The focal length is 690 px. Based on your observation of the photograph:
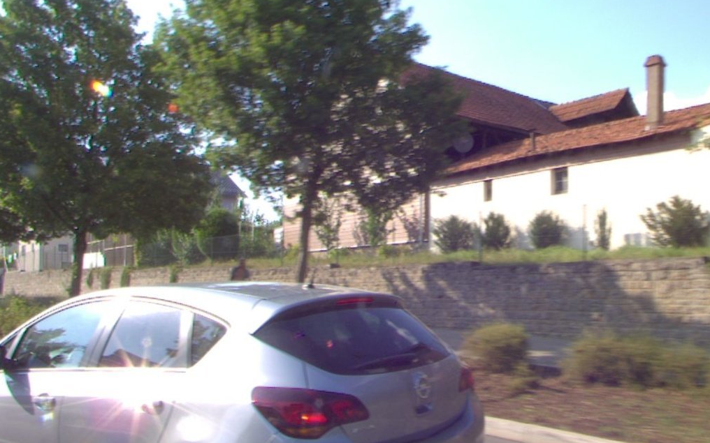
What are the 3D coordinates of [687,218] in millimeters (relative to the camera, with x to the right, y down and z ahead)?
(7940, -100, 15500)

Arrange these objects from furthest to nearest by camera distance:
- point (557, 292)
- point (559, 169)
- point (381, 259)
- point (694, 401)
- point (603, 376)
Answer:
point (381, 259) → point (559, 169) → point (557, 292) → point (603, 376) → point (694, 401)

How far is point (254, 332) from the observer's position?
330 centimetres

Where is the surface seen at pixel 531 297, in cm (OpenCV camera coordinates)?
(416, 171, 1565)

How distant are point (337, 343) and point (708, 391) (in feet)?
17.3

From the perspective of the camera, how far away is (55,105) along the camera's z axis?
17173mm

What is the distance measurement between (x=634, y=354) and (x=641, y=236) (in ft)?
34.9

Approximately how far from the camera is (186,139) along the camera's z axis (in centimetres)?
1877

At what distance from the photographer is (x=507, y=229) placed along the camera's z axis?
20340mm

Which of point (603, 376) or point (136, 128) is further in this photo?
point (136, 128)

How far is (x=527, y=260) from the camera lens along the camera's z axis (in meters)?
16.3

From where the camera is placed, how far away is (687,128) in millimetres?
16211

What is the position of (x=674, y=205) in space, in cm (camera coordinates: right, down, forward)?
(783, -42, 1602)

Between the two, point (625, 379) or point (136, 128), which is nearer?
point (625, 379)

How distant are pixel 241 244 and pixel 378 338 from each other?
31611 millimetres

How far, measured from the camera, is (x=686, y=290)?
12.5 metres

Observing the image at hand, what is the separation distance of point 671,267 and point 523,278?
12.8 ft

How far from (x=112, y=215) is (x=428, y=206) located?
33.0 ft

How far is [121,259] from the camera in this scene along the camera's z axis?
4720 centimetres

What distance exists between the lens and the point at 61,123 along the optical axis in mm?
17722

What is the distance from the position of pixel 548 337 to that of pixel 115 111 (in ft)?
37.3

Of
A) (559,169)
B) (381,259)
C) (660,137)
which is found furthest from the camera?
(381,259)

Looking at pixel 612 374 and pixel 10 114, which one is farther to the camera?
pixel 10 114
